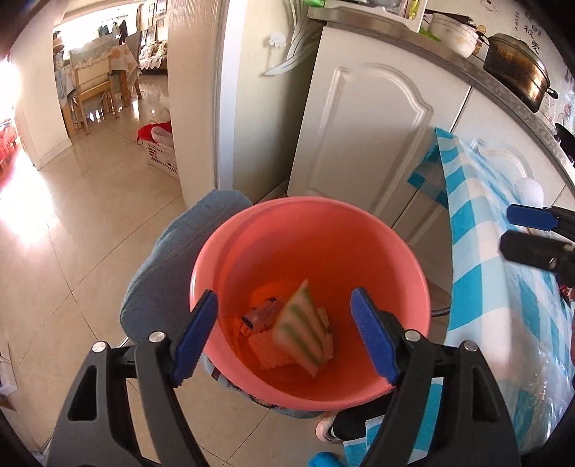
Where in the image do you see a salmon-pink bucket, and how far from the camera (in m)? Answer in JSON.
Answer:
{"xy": [395, 287], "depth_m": 0.230}

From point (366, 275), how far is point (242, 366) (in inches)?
7.97

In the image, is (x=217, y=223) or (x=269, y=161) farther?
(x=269, y=161)

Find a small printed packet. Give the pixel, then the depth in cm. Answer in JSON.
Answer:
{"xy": [259, 318], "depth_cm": 30.7}

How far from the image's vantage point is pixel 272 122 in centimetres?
64.1

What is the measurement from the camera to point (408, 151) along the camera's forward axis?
49.2 centimetres

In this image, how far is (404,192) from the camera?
572 millimetres

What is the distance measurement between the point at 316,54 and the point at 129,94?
7.858ft

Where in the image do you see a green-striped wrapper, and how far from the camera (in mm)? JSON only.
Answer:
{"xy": [302, 327], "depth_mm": 273}

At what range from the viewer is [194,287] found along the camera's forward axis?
6.11 inches

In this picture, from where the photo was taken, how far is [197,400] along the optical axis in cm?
46.7

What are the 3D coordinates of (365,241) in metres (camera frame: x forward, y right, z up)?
(0.252, 0.097, -0.008)

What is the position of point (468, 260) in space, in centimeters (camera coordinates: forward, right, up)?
(16.3, 18.4, -2.6)

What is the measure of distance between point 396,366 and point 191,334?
0.079m

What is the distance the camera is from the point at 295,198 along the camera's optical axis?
0.236 metres

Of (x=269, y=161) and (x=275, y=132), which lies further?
(x=269, y=161)

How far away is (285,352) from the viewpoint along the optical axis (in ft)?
0.848

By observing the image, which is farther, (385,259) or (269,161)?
(269,161)

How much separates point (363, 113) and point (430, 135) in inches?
7.40

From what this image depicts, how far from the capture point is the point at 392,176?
1.858 ft
